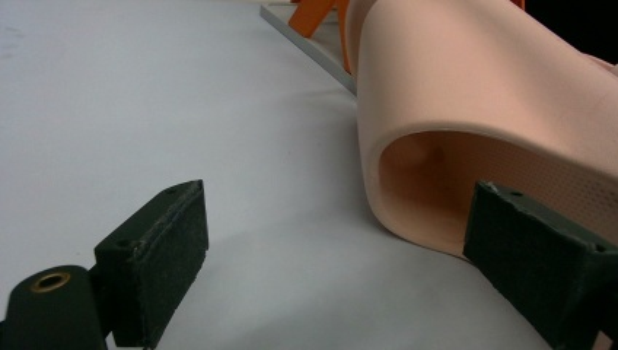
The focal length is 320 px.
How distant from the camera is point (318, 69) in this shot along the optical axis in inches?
11.70

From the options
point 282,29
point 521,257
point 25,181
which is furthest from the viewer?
point 282,29

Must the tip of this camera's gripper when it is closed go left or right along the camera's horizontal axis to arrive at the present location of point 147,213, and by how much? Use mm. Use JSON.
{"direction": "left", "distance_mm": 48}

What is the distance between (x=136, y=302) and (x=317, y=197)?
0.392 feet

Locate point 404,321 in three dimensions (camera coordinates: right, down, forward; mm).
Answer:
(40, 61, 131)

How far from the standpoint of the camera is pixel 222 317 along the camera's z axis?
119 millimetres

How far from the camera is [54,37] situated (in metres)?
0.255

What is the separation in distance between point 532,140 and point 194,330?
0.136 meters

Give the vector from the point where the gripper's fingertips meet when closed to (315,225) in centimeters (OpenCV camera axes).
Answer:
(-0.6, 1.8, 4.7)

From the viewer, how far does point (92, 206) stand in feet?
0.475

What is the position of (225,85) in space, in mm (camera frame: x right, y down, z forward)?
(-66, -70, 247)

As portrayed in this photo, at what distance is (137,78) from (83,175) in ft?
0.347

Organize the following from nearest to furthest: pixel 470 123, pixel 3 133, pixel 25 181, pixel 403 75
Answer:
pixel 470 123
pixel 403 75
pixel 25 181
pixel 3 133

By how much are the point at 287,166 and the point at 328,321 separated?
9.2cm

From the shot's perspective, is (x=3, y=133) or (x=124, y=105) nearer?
(x=3, y=133)

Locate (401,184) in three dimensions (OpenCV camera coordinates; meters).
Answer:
(0.054, 0.005, 0.185)

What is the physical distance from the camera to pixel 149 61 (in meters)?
0.253

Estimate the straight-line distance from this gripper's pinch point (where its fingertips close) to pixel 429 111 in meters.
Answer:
0.044

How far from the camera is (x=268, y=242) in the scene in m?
0.148

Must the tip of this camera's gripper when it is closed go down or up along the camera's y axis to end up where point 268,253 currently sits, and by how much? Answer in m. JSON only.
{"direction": "down", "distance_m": 0.028}

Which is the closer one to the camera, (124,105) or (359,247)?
(359,247)

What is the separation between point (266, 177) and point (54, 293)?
5.00 inches

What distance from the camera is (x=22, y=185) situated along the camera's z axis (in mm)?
146

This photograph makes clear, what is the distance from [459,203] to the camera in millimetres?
183

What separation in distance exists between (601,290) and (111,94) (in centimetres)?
25.5

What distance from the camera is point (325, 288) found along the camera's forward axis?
136mm
